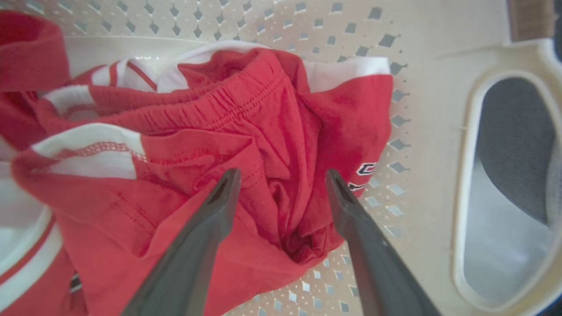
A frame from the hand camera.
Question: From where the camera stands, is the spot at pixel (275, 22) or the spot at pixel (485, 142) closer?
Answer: the spot at pixel (275, 22)

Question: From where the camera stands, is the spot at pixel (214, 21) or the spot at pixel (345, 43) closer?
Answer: the spot at pixel (345, 43)

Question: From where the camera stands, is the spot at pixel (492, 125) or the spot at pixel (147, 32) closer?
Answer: the spot at pixel (147, 32)

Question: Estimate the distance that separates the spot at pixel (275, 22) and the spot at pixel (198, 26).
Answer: 0.061 m

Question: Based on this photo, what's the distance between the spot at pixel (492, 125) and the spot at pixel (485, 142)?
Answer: 0.022 m

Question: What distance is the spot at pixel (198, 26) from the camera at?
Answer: 0.155 m

